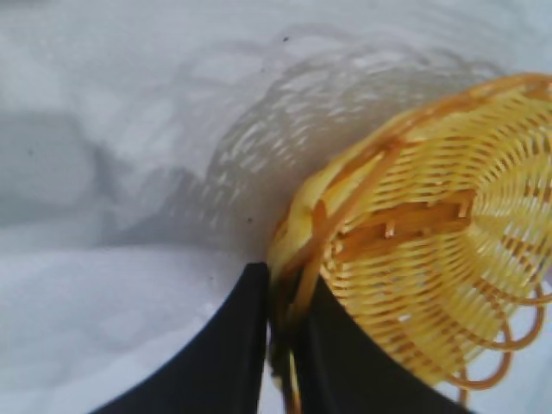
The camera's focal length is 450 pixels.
I'm trying to figure out if pixel [26, 163] or pixel [105, 277] is closer to the camera. Which?
Answer:
Pixel [26, 163]
depth from camera for pixel [177, 144]
Answer:
13.9 cm
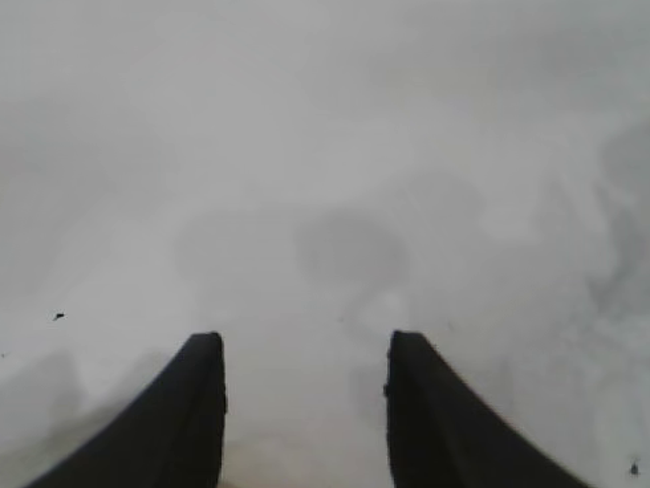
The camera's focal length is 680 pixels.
I'm trying to figure out if pixel [17, 137] or pixel [285, 174] is closer to the camera. Which?
Answer:
Pixel [17, 137]
depth from camera for pixel [226, 346]
Answer:
26.4 cm
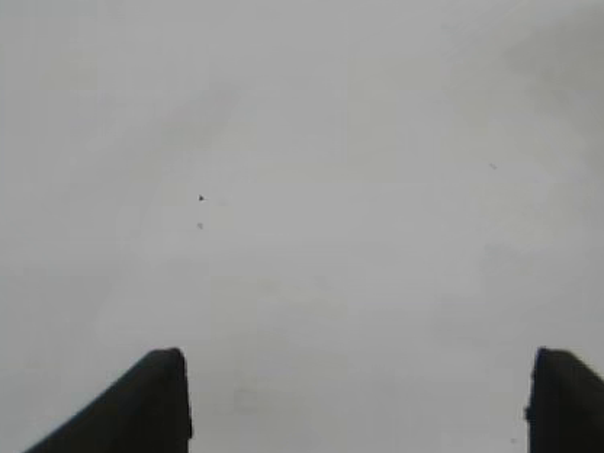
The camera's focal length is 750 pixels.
depth from camera for pixel [288, 140]
Answer:
45.8 cm
